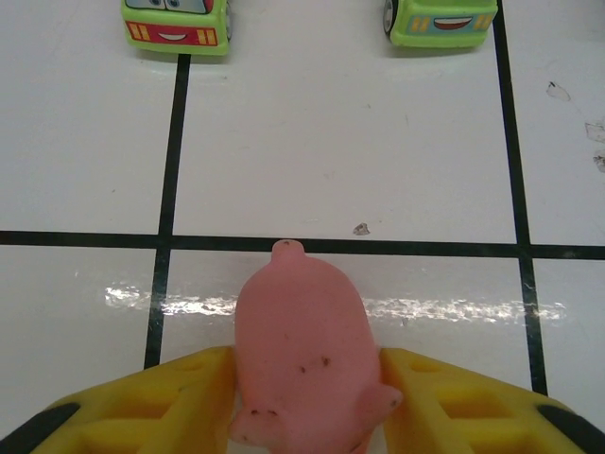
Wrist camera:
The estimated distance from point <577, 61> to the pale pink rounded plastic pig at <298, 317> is 12.0 centimetres.
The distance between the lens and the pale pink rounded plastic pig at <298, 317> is 7.5 centimetres.
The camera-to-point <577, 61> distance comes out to 11.7 centimetres.
